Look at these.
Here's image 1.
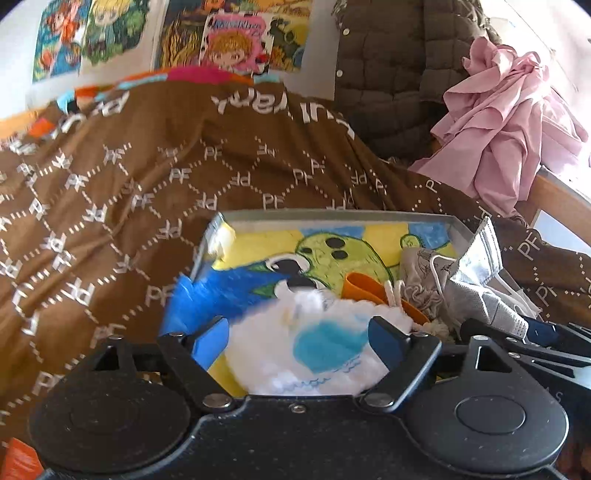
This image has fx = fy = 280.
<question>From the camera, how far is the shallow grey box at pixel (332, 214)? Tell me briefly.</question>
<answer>Depth: 38 centimetres.</answer>
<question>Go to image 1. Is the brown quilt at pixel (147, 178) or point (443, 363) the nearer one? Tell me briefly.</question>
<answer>Point (443, 363), it seems.</answer>
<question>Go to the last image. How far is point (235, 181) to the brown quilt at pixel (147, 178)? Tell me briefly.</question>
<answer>Close to 14 centimetres.</answer>
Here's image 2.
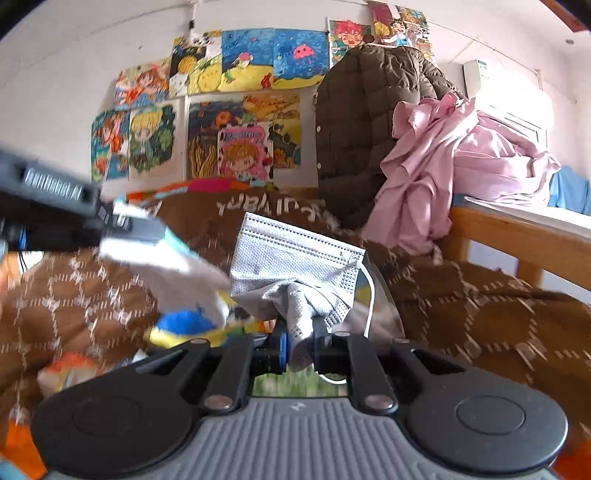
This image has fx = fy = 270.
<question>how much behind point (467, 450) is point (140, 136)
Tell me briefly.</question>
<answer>106 centimetres behind.</answer>
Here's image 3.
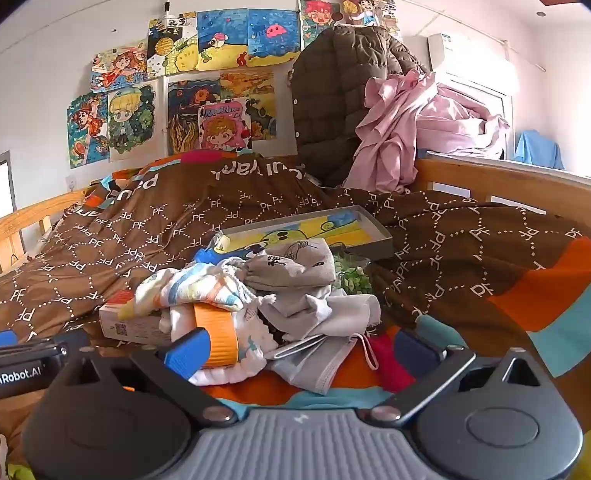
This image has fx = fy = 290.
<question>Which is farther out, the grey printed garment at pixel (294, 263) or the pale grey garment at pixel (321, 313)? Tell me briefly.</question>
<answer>My answer is the grey printed garment.</answer>
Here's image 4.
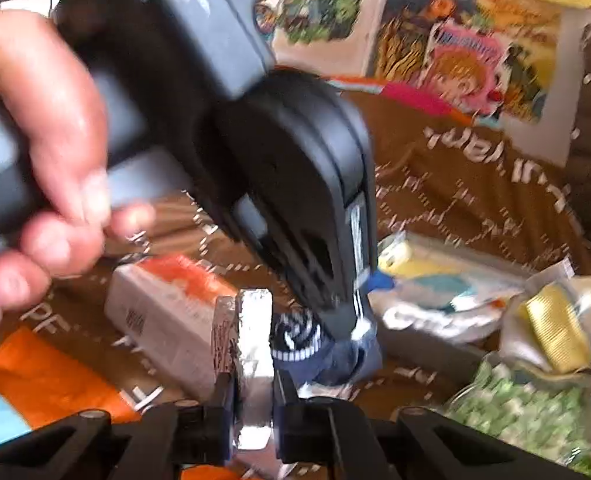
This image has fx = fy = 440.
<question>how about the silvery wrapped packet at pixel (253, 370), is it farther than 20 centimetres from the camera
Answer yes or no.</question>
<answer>no</answer>
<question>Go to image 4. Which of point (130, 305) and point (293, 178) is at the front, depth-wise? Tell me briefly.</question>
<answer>Closer: point (293, 178)</answer>
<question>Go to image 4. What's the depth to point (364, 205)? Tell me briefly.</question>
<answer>It's roughly 12 centimetres from the lens.</answer>
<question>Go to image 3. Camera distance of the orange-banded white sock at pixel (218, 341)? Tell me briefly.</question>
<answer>That's 27 centimetres.</answer>
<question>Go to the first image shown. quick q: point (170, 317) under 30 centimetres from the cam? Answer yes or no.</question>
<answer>yes</answer>
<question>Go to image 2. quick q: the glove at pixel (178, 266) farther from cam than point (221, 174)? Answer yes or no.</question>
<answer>no</answer>
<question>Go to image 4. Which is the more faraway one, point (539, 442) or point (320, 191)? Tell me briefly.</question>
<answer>It would be point (539, 442).</answer>
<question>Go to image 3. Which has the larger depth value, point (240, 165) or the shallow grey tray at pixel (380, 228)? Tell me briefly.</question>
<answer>Probably point (240, 165).</answer>
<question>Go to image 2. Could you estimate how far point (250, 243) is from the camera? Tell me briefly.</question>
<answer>Depth: 16 centimetres.</answer>
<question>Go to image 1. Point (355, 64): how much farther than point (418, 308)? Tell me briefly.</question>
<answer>Roughly 41 centimetres.</answer>
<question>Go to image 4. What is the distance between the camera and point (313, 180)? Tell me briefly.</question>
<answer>11 centimetres.</answer>
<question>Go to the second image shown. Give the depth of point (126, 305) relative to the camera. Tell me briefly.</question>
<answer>About 49 centimetres from the camera.</answer>
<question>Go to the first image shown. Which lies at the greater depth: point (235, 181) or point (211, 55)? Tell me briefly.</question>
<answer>Point (211, 55), it's more distant.</answer>
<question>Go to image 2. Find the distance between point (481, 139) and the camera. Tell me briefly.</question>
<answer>The camera is 49 centimetres from point (481, 139).</answer>
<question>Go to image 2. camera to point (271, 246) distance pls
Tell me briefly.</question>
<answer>Estimated at 16 centimetres.</answer>
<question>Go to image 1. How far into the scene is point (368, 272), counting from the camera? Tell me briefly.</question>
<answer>Somewhere near 33 centimetres.</answer>
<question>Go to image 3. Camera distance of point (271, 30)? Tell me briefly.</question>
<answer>120 centimetres, roughly.</answer>
